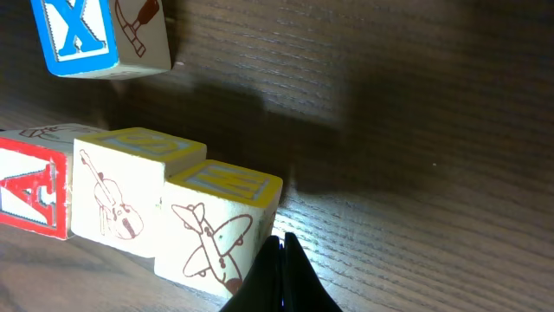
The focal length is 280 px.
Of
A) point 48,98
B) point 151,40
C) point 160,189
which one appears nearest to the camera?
point 160,189

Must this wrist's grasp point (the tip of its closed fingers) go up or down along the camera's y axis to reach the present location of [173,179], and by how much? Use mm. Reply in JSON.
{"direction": "up", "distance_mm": 28}

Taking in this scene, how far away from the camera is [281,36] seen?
0.103 meters

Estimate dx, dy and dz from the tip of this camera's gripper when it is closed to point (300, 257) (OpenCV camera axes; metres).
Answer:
(0.007, -0.008, -0.020)

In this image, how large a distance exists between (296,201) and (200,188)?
48 mm

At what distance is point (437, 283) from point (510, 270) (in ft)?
0.082

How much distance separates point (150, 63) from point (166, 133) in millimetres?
27

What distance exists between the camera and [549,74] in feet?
0.288

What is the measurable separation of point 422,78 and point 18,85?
180 mm

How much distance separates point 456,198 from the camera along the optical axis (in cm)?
10.2

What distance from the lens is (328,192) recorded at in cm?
11.2

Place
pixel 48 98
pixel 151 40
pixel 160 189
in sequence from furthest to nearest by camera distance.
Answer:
pixel 48 98, pixel 151 40, pixel 160 189

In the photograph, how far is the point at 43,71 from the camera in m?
0.131

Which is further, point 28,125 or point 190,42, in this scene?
point 28,125

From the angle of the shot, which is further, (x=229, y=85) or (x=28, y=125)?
(x=28, y=125)

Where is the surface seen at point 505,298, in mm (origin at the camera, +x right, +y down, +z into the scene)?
(87, 54, 105)

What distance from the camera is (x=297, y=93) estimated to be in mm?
106

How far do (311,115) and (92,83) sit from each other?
10.0 centimetres

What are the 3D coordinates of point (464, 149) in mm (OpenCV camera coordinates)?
(67, -2, 98)

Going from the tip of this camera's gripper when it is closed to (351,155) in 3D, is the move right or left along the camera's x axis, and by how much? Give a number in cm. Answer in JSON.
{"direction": "right", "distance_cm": 2.9}

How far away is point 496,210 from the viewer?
9.9cm

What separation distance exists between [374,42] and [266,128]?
0.050m

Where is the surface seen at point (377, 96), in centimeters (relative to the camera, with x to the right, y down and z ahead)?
(3.7, -2.1, 10.0)

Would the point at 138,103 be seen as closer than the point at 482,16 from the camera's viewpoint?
No

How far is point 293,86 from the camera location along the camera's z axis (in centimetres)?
10.6

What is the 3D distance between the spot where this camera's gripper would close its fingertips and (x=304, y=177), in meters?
0.034

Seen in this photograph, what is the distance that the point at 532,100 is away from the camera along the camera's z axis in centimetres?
9.0
